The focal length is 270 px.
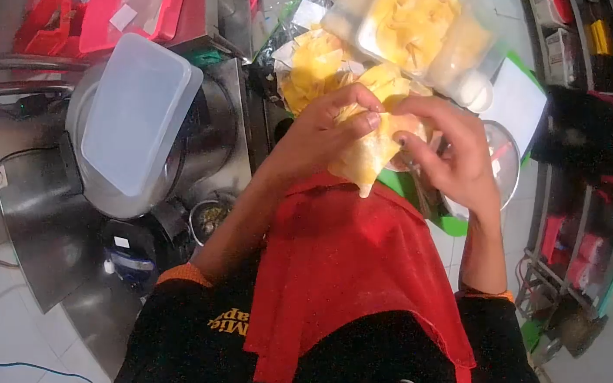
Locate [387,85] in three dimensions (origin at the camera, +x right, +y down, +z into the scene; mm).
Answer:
(87, -113, 262)

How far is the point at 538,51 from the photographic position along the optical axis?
103.6cm

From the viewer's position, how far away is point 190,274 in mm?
327

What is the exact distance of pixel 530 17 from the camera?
0.996 meters

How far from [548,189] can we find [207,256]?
1.934 m

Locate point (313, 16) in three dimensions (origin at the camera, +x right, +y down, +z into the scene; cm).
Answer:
(1.3, -38.3, 49.4)

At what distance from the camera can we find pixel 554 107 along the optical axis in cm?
102.8

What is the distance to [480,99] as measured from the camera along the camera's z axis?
477mm

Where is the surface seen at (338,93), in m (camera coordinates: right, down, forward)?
(0.032, -0.099, 0.255)

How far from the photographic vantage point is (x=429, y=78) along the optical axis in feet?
1.451

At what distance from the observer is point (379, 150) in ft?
0.885

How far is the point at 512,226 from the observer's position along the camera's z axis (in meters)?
1.574

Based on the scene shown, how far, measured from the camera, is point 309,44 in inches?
19.35

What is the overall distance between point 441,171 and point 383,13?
1.208 feet

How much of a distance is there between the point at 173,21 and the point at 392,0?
1.543ft
